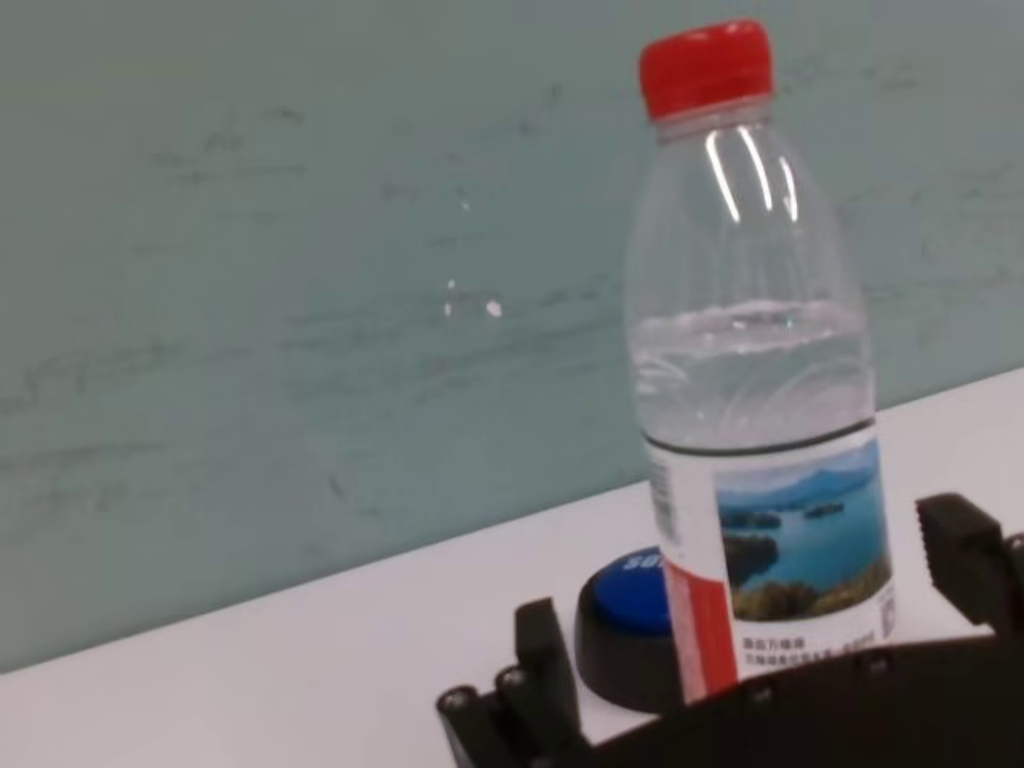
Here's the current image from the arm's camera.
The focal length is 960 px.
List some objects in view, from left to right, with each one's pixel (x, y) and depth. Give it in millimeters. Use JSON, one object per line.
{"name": "blue push button", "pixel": [631, 594], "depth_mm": 365}
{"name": "clear plastic water bottle", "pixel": [752, 372], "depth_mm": 232}

